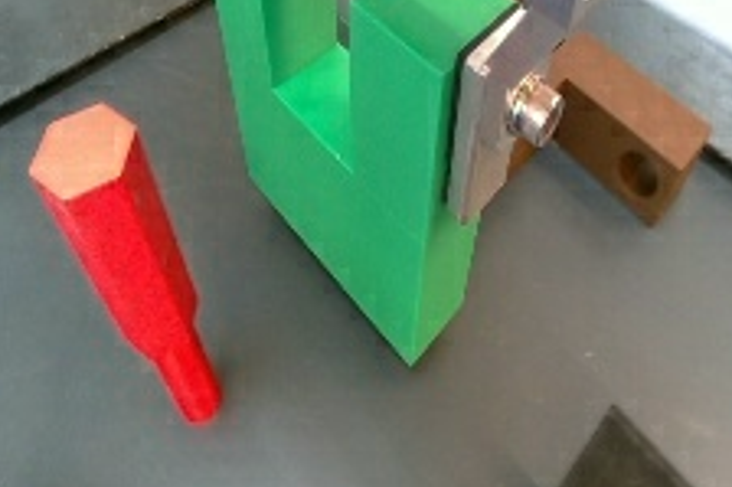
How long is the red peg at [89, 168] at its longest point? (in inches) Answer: around 3.9in
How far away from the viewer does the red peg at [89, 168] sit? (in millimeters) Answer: around 111mm
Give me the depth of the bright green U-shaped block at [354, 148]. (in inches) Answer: around 6.3in
